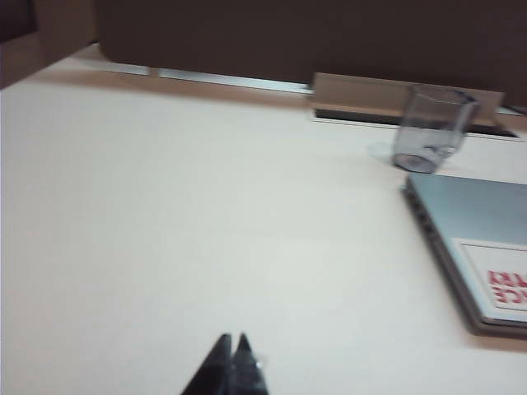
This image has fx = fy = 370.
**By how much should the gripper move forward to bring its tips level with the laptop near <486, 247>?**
~222 mm

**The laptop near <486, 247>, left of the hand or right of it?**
right

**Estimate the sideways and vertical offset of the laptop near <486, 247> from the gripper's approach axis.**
right by 208 mm / down by 130 mm

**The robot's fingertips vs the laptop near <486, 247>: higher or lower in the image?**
lower

